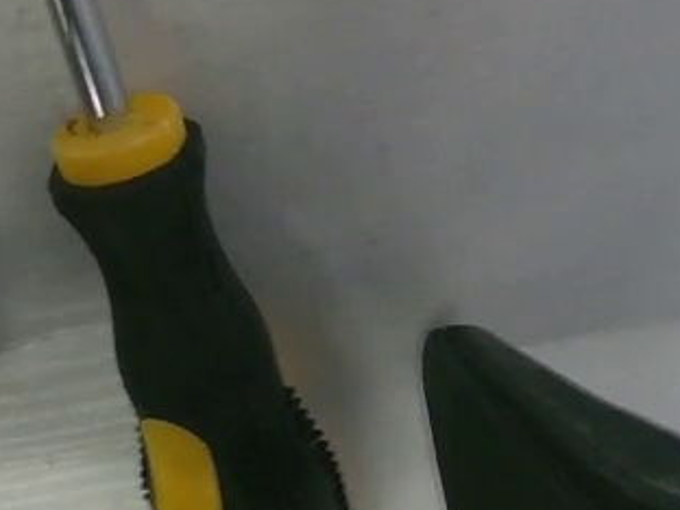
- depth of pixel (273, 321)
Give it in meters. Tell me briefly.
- Roughly 0.148m from the viewpoint.
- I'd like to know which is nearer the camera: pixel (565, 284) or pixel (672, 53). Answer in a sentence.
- That would be pixel (672, 53).
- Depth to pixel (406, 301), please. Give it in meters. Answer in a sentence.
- The camera is 0.150m from pixel (406, 301).
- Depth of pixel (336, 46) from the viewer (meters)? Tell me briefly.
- Looks like 0.122m.
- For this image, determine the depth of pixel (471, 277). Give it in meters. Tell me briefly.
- Maybe 0.149m.
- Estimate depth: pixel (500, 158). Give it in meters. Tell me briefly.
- Maybe 0.136m.
